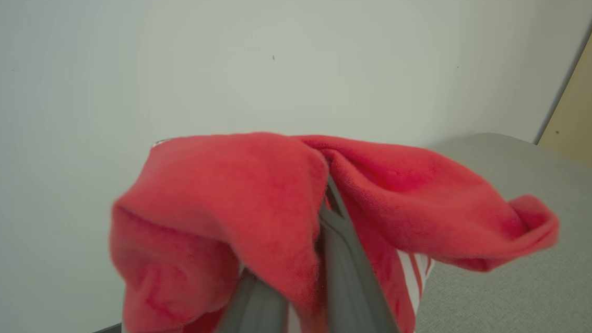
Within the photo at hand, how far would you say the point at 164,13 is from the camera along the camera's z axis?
319 millimetres

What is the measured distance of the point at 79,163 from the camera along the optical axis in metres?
0.37

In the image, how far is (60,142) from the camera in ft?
1.14

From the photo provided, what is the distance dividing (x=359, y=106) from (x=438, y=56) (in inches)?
7.81

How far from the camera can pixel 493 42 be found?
22.10 inches

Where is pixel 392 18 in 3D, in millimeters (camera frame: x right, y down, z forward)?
(169, -260, 444)

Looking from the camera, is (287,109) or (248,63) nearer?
(248,63)

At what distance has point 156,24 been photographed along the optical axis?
323mm

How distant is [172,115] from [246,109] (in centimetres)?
11.6

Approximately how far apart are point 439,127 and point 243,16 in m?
0.52

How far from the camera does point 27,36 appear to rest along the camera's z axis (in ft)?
0.91

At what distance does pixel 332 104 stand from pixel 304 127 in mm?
70

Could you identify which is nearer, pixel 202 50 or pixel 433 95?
pixel 202 50

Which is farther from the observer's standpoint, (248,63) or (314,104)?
(314,104)

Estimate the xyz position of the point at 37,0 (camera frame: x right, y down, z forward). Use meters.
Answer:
(-0.287, -0.185, 0.265)

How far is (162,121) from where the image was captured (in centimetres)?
39.0

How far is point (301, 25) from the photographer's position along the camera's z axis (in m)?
0.39

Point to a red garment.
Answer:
(232, 203)

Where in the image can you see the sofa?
(513, 308)
